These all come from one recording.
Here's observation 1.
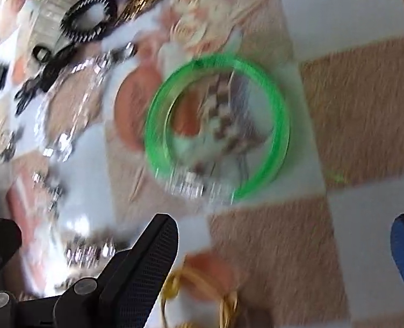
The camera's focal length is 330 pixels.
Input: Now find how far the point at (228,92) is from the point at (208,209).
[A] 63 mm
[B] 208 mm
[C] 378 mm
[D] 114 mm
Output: A
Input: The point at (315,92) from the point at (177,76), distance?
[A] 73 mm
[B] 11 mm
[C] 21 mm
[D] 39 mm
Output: A
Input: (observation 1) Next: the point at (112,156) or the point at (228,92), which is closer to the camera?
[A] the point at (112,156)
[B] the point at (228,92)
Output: B
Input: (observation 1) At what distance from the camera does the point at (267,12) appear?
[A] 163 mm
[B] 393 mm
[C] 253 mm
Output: A
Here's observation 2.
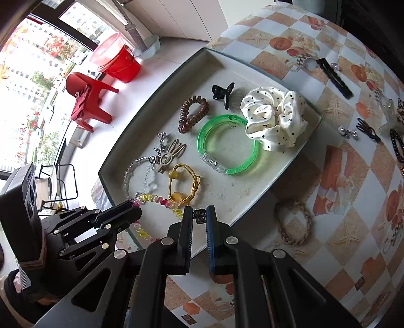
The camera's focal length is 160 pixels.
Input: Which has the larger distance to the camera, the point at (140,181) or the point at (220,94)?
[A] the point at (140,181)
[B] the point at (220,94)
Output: A
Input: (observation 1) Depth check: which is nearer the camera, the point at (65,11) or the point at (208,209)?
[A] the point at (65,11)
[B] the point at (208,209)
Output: B
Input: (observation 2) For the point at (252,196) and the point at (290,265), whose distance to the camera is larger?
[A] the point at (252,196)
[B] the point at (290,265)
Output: A
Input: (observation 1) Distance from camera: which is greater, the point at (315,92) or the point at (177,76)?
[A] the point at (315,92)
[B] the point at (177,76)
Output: B
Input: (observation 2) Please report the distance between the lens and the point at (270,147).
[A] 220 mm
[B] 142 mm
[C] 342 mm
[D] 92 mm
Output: B
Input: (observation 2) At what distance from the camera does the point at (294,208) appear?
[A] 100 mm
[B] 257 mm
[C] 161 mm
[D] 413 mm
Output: C
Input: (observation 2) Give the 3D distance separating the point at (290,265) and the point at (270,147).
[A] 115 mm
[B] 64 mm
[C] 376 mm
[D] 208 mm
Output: A
